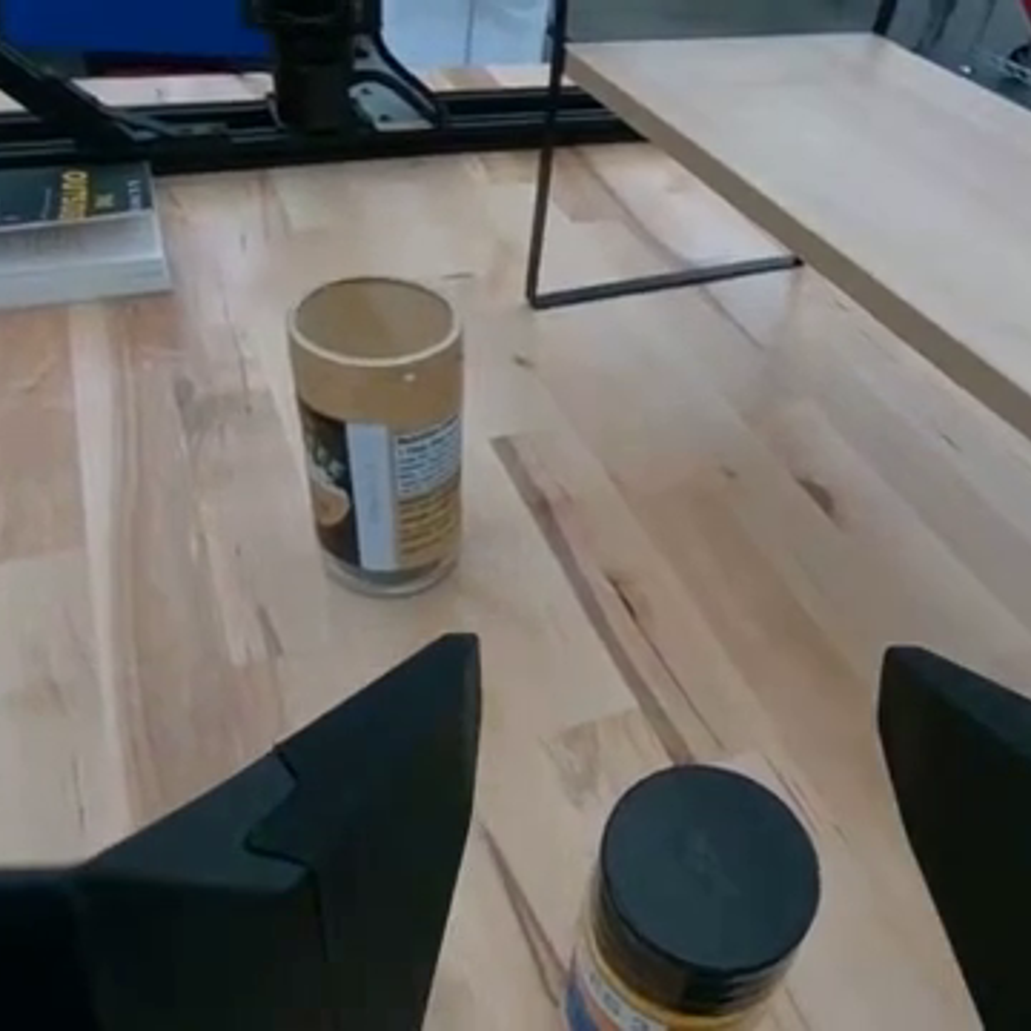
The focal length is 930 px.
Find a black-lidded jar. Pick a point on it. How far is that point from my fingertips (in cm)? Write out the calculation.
Where the fingertips would meet: at (692, 684), depth ~ 10.9 cm
Black-lidded jar: at (700, 915), depth ~ 17.7 cm
Forward = object depth - fingertip depth = 17.7 - 10.9 = 6.8 cm
Right of the fingertips ~ 0.8 cm
Down from the fingertips ~ 5.5 cm
Total distance = sqrt(forward**2 + right**2 + down**2) = sqrt(6.8**2 + 0.8**2 + 5.5**2) = 8.8 cm
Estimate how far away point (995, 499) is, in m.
0.461
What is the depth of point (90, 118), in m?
0.579
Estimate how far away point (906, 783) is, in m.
0.098
